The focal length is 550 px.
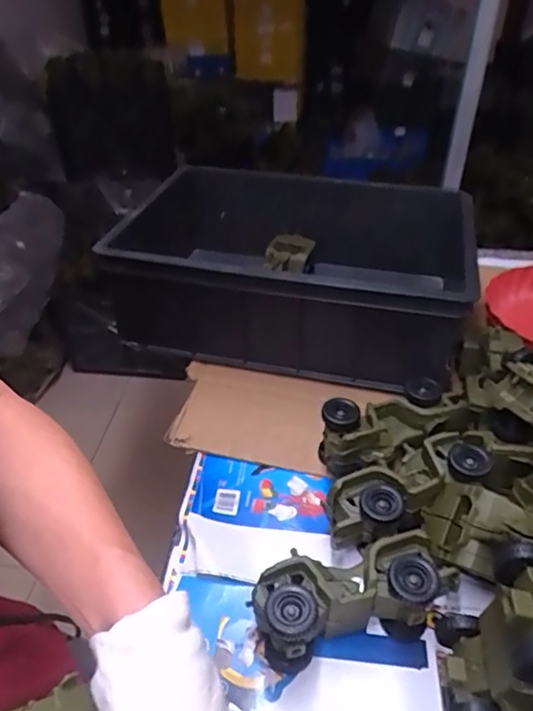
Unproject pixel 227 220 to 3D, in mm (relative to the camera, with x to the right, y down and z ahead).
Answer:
(-72, -250, 1027)

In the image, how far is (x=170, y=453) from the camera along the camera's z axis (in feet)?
5.79

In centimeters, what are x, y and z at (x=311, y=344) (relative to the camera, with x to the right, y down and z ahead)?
(6.2, -1.5, 76.4)

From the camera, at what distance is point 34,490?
1.075 feet

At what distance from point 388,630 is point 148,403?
53.31 inches

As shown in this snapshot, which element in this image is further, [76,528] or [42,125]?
[42,125]

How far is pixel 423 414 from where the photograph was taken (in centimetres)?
65.4

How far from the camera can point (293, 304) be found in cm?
72.1

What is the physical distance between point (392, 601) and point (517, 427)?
0.25m

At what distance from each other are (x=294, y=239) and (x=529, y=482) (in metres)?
0.58

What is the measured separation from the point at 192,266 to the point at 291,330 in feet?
0.52

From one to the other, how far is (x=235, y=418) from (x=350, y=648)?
0.32 m

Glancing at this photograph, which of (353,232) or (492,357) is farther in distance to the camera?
(353,232)

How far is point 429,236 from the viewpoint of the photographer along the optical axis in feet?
3.09

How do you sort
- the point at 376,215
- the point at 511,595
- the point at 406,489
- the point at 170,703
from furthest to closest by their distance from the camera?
the point at 376,215 → the point at 406,489 → the point at 511,595 → the point at 170,703

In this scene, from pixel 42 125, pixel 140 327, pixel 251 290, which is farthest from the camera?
pixel 42 125

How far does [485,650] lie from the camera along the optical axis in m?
0.43

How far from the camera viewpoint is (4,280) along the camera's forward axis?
146.1 cm

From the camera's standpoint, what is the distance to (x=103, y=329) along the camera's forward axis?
1.73 m

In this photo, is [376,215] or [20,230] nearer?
[376,215]

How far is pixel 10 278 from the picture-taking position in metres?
1.46

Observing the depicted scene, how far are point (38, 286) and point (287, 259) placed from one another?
2.906 ft

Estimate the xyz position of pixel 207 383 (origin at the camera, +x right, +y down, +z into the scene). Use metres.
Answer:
(-0.084, 0.040, 0.788)
